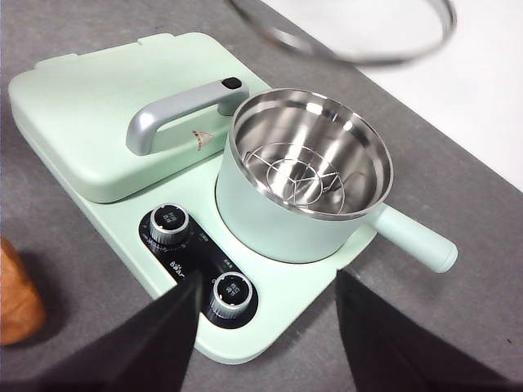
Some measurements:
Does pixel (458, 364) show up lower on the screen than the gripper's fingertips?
Yes.
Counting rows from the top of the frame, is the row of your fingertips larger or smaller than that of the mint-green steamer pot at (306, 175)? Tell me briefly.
The row number is larger for the fingertips.
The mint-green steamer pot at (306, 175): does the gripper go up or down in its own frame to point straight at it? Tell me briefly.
You'd move down.
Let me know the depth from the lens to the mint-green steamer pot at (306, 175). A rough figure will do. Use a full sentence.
The mint-green steamer pot appears at a camera distance of 15in.
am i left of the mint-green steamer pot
Yes
